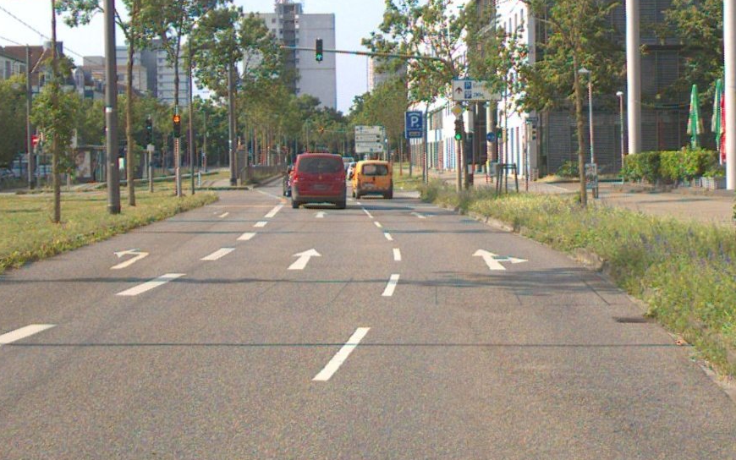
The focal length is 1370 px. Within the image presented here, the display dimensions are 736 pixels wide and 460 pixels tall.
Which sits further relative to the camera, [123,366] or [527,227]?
[527,227]

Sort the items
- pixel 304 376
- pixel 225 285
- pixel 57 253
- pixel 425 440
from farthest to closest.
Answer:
1. pixel 57 253
2. pixel 225 285
3. pixel 304 376
4. pixel 425 440

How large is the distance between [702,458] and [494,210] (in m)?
29.1

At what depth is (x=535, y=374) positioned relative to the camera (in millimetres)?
9555

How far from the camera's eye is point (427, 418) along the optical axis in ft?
26.0

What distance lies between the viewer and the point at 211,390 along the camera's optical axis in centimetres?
893

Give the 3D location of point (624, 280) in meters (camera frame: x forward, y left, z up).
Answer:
(16.69, -3.16, -0.60)

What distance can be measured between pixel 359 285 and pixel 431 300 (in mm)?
1881

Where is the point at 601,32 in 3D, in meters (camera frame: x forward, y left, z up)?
(77.51, -13.44, 10.80)

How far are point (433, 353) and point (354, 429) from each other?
304cm

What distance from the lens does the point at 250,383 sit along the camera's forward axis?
9196 mm

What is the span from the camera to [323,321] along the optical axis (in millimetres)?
12633

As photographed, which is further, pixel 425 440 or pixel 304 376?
pixel 304 376

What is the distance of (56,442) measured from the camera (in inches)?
289

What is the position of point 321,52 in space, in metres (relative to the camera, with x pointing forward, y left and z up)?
(53.40, 1.79, 6.60)

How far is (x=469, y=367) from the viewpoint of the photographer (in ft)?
32.2

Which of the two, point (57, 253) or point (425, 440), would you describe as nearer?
point (425, 440)

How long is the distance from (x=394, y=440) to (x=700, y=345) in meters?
3.98

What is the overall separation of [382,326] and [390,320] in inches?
13.5

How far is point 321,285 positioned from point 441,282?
1495 millimetres

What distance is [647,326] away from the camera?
1232 cm

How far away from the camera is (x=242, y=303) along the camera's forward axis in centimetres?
1415

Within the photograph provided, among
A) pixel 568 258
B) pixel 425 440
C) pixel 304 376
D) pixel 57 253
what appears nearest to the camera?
pixel 425 440
